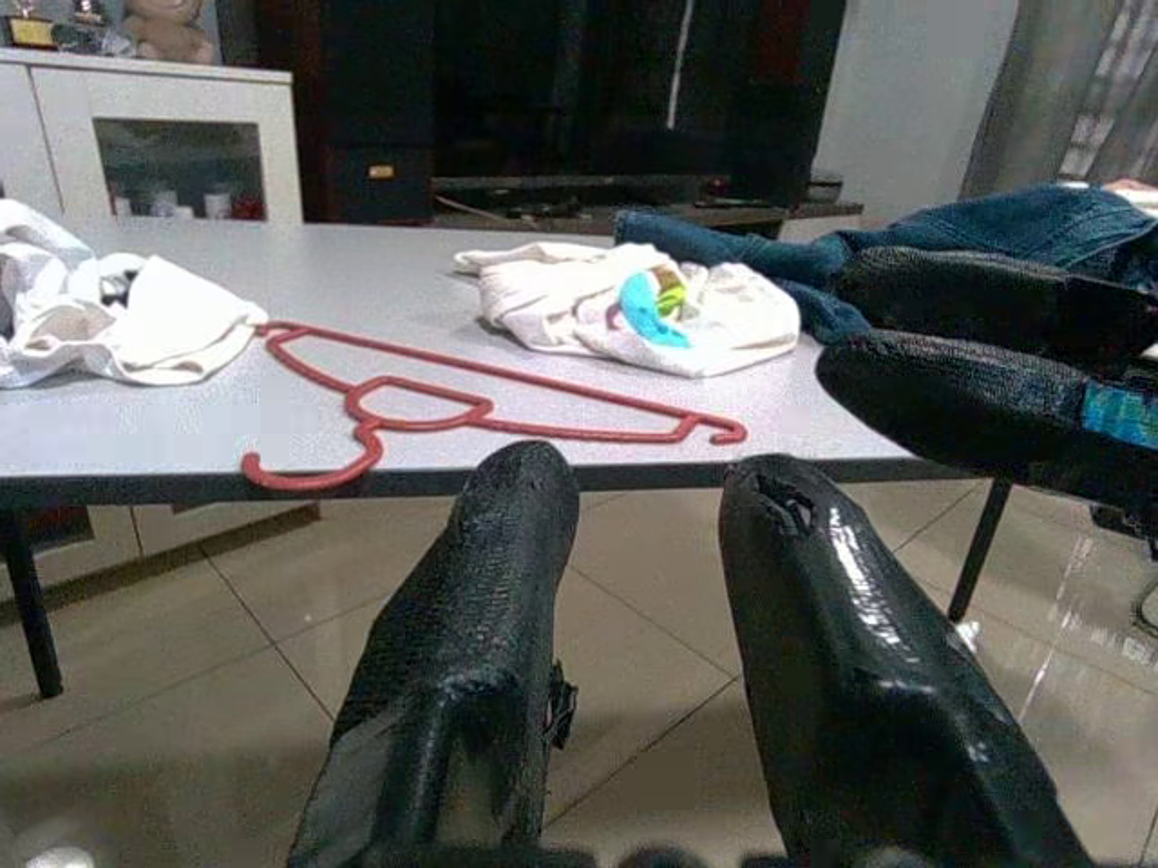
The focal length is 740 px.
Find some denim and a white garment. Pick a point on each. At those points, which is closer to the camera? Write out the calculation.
Denim: pixel (1088, 234), depth ~ 63.5 cm
White garment: pixel (545, 290), depth ~ 57.4 cm
Compare the depths: 57.4 < 63.5
Closer to the camera: white garment
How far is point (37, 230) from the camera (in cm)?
45.6
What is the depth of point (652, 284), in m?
0.600
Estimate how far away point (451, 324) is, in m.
0.607
